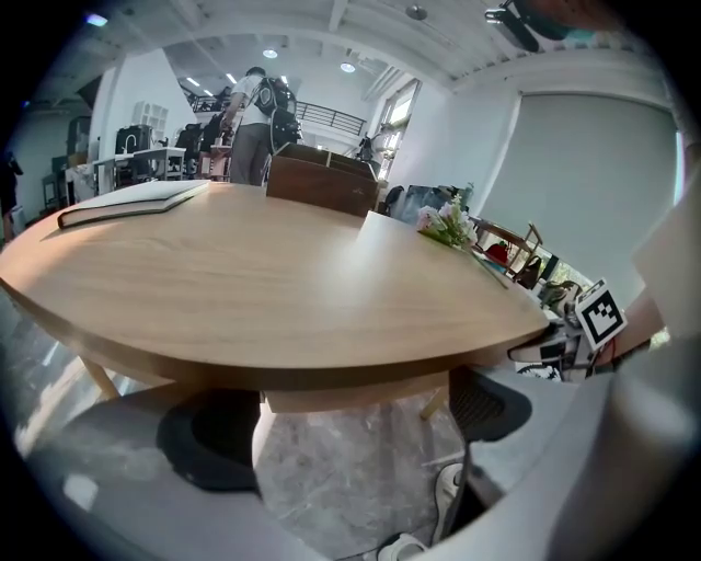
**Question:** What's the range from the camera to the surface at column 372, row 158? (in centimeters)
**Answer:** 218.8 cm

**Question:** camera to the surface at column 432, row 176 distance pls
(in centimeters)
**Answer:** 192.6 cm

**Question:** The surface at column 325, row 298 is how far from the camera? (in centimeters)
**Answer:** 7.3 cm

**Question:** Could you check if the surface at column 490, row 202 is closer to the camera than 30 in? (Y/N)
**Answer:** N

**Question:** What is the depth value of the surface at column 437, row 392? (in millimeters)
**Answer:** 375 mm

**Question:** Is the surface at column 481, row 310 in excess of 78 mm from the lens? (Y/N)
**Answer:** Y

